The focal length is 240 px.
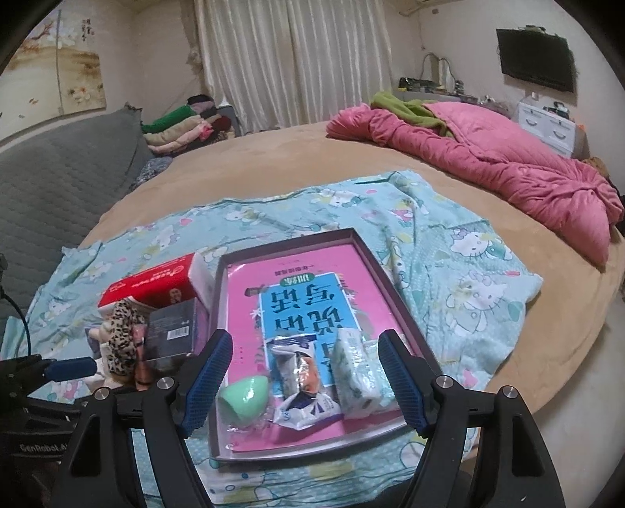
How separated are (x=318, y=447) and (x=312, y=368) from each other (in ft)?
0.255

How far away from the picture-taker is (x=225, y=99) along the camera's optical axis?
86.24 inches

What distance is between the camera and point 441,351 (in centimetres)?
23.3

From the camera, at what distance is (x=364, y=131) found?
945 millimetres

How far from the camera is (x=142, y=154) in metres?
1.325

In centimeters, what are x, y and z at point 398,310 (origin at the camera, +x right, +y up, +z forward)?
(10.2, -6.7, 27.3)

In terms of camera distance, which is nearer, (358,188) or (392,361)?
(392,361)

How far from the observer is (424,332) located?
256mm

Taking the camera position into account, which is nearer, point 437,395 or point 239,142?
point 437,395

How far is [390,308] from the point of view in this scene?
29.0cm

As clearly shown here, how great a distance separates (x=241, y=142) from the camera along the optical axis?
1.402 metres

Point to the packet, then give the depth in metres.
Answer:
(300, 381), 0.197 metres

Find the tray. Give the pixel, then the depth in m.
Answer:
[343, 264], 0.367 m

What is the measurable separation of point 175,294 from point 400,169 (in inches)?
27.10

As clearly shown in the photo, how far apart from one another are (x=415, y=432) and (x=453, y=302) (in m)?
0.176

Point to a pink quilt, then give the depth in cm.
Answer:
(489, 172), 50.5 cm

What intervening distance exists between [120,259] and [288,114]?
258.8cm

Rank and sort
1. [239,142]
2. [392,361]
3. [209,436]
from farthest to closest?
[239,142] → [209,436] → [392,361]

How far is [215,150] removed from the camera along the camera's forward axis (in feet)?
4.417

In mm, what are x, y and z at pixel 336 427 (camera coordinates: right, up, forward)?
(24, -159, 183)
